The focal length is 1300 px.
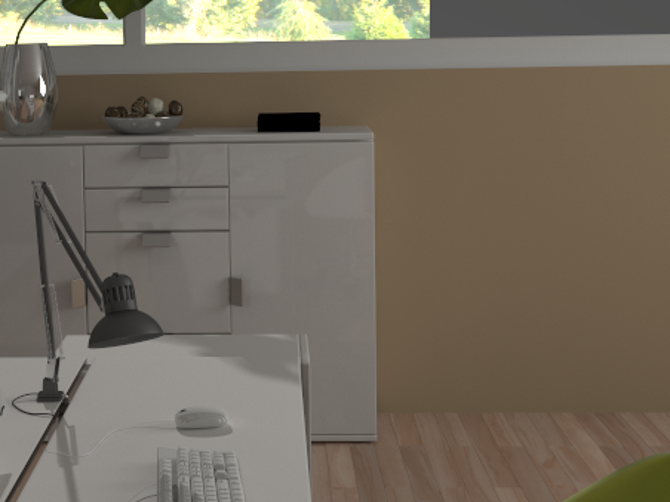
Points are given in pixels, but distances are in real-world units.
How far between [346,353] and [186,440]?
2.21 m

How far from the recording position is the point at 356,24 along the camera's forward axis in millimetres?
4941

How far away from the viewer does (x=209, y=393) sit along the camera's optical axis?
2783mm

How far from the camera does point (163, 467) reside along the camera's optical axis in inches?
87.2

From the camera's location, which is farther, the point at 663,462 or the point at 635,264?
the point at 635,264

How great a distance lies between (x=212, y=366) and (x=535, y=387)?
7.69 ft

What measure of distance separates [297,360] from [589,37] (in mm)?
2420

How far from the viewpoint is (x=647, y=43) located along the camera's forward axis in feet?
16.4

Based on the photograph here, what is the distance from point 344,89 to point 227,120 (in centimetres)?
45

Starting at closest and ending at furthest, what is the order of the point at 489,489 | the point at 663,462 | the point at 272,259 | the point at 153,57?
the point at 663,462, the point at 489,489, the point at 272,259, the point at 153,57

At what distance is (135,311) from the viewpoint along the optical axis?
2339mm

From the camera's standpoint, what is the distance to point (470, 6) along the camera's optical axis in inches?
195

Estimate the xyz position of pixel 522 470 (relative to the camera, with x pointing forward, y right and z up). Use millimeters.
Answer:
(4466, 605, -710)

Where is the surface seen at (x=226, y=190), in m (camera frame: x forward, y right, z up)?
(4.53, -0.38, 0.21)

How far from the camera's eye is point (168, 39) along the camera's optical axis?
492cm

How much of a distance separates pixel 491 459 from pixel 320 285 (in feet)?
2.66

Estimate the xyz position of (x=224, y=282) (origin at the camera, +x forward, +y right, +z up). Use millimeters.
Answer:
(4587, -388, -108)

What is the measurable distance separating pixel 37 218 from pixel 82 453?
1.83 feet

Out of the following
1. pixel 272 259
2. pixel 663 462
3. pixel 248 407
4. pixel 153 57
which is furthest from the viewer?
pixel 153 57

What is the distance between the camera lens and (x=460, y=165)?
16.2ft

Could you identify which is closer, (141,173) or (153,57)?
(141,173)

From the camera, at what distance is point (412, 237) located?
16.3 feet
